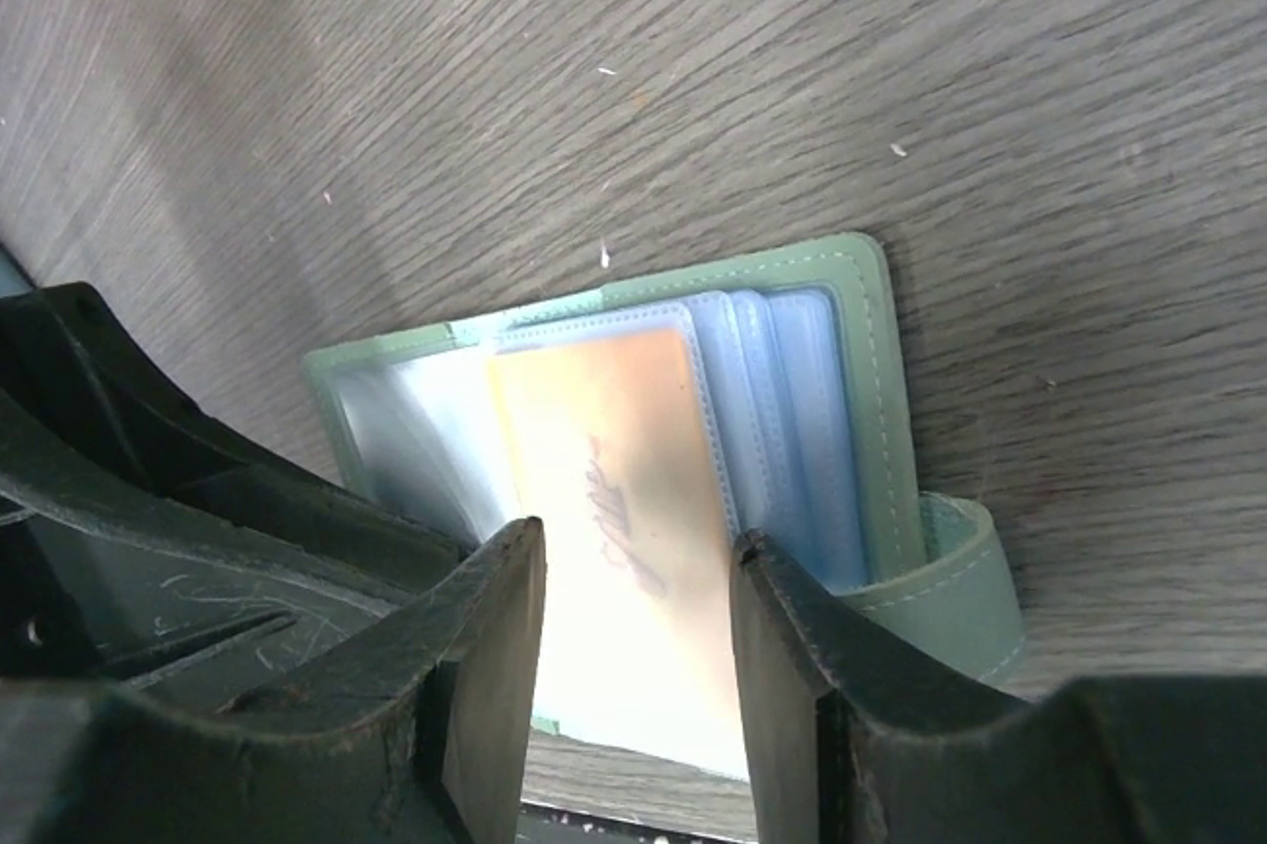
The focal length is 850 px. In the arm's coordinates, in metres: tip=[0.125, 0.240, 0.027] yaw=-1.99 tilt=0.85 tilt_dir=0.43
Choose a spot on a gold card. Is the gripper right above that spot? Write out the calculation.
Gold card: at (597, 398)
Going straight down, the gripper lands at: (683, 524)
Gap right in the picture ≈ -0.022 m
Gap up in the picture ≈ 0.021 m
Picture right, in the arm's axes = (cos(yaw), sin(yaw)) = (cos(-1.99), sin(-1.99)) = (-0.407, -0.913)
Picture up, in the arm's axes = (-sin(yaw), cos(yaw)) = (0.913, -0.407)
Move = gap right × picture right + gap up × picture up = -0.022 × (-0.407, -0.913) + 0.021 × (0.913, -0.407) = (0.028, 0.012) m
Goal = tip + move = (0.125, 0.240) + (0.028, 0.012) = (0.153, 0.252) m
Distance to move = √(0.028² + 0.012²) = 0.030 m
Lined up (within 0.02 m)? 0.030 ≥ 0.02, so no
